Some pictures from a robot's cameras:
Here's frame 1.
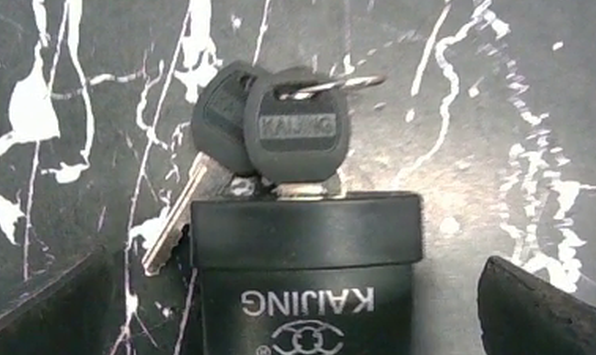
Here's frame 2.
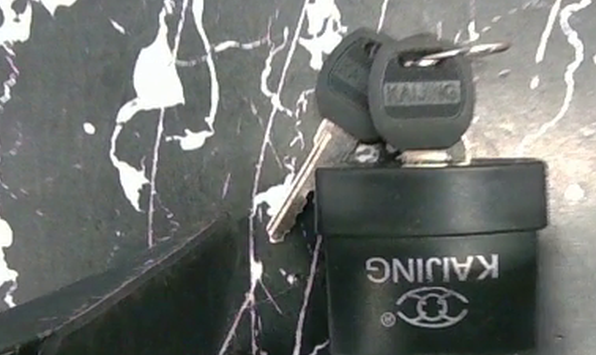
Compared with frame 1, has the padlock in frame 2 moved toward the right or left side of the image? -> right
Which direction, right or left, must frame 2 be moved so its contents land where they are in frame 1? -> left
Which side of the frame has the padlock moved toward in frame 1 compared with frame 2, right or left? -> left
